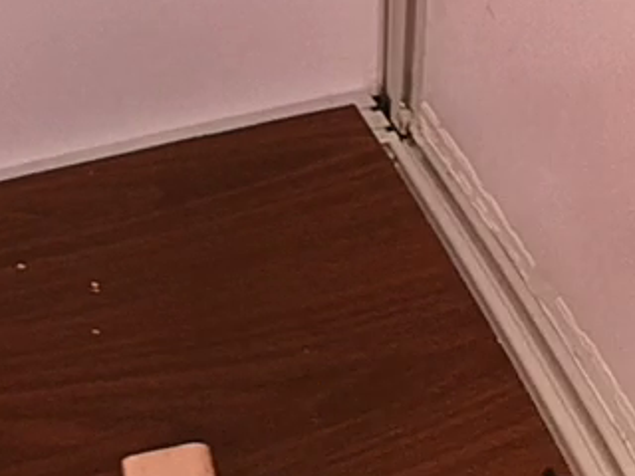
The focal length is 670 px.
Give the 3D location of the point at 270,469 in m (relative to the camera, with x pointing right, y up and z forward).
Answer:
(-0.021, -0.115, 0.323)

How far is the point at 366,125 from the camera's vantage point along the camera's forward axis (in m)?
0.516

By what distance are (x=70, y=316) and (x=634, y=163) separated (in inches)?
12.99

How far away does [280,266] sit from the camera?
16.45 inches

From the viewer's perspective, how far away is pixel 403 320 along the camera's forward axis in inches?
15.27

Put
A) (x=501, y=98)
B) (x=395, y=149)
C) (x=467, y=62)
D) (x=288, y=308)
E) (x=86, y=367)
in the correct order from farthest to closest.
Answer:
(x=395, y=149), (x=467, y=62), (x=501, y=98), (x=288, y=308), (x=86, y=367)

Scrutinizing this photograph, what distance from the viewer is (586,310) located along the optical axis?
389 millimetres

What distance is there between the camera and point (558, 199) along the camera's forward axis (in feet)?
1.303

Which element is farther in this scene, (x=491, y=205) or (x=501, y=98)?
(x=491, y=205)

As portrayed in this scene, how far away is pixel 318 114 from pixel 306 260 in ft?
0.514

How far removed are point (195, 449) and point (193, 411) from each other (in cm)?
4.6

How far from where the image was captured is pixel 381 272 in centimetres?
41.2

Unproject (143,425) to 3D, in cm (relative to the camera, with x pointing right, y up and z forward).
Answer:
(-8.9, -10.0, 33.9)

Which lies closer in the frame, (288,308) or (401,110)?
(288,308)

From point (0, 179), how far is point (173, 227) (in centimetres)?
15.7

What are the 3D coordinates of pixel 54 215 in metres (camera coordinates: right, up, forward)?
(-0.186, 0.014, 0.453)

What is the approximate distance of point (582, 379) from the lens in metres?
0.380

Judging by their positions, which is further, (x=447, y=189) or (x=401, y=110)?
(x=401, y=110)

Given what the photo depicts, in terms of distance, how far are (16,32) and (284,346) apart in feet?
0.958

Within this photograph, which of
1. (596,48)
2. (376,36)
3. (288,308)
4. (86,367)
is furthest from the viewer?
(376,36)

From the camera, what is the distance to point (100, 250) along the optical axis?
1.402ft

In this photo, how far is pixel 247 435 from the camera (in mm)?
337

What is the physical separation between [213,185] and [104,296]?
11.7 cm
